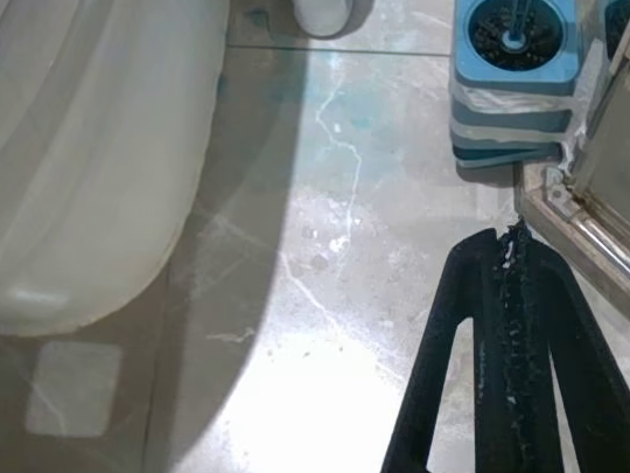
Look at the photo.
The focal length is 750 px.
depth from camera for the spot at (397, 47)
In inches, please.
Roughly 31.2 in.

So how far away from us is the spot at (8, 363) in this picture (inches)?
About 28.5 in from the camera.

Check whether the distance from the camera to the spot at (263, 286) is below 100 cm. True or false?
True.

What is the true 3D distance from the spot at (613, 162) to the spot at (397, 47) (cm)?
Roughly 31.2 cm in a straight line.

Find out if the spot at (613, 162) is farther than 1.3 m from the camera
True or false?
False.

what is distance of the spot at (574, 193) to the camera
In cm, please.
It's about 62.9 cm away.

